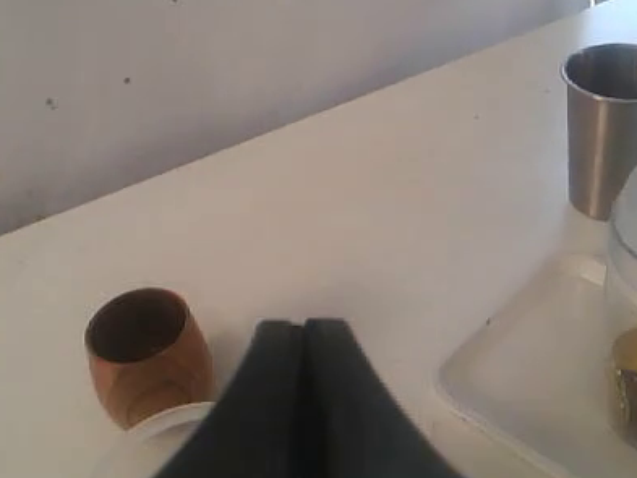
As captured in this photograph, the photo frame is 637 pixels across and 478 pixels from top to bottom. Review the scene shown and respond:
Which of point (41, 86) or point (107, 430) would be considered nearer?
point (107, 430)

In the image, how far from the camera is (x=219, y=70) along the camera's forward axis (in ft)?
2.559

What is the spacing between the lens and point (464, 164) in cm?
72.3

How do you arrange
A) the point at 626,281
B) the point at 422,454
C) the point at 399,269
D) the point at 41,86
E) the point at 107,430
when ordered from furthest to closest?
the point at 41,86, the point at 399,269, the point at 107,430, the point at 626,281, the point at 422,454

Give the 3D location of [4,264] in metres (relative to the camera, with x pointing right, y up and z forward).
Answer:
(-0.270, -0.022, 0.687)

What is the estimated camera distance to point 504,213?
0.664m

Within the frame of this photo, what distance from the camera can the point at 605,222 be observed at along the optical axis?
0.644m

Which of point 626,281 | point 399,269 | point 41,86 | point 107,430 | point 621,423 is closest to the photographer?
point 626,281

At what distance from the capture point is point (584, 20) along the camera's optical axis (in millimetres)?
921

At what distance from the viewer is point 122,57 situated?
0.723m

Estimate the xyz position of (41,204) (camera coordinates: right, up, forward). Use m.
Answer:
(-0.267, 0.033, 0.762)

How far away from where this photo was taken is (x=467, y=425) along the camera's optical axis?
51.2 cm

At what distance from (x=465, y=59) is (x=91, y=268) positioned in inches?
18.44

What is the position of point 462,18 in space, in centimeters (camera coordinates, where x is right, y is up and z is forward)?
(16.6, 25.3, 90.2)

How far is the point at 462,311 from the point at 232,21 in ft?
1.199

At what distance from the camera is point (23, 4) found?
0.651 m

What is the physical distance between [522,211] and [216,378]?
28.5 centimetres

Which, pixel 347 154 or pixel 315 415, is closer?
pixel 315 415

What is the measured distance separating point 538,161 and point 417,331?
23.1 centimetres

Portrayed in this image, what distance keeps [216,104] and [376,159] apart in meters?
0.179

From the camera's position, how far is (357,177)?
0.725 metres

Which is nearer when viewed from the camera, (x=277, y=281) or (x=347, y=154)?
(x=277, y=281)

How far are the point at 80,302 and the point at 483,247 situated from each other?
322mm
